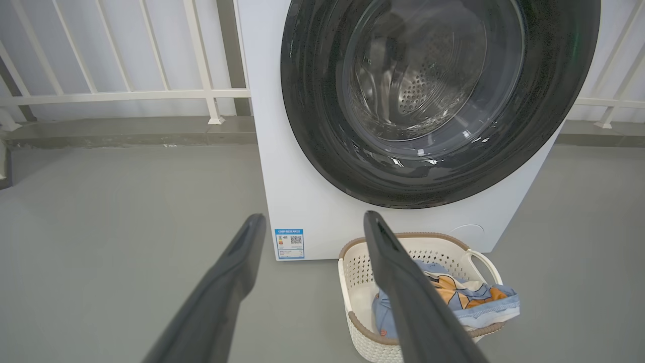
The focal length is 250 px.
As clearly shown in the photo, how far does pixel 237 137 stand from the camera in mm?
1205

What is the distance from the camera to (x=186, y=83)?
1.20 meters

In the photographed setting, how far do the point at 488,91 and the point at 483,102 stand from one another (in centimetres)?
2.1

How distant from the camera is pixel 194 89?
121.4 cm

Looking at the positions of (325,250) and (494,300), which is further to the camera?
(325,250)

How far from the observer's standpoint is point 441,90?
1.519ft

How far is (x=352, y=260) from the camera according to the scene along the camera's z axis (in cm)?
55.4

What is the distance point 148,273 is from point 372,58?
2.330 feet

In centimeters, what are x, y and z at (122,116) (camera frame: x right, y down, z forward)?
(-108.3, -33.4, 132.4)

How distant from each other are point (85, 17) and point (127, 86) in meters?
0.31

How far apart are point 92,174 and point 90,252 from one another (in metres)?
0.50

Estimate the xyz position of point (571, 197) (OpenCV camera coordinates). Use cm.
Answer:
(94.7, 7.5, 90.7)

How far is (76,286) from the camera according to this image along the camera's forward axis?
577 millimetres

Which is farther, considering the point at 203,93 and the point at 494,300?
the point at 203,93

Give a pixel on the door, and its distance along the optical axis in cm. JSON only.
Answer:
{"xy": [312, 126], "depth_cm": 41.7}

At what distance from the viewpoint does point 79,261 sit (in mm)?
638

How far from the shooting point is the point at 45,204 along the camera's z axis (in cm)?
83.2

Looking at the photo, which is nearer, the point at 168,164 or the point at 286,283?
the point at 286,283
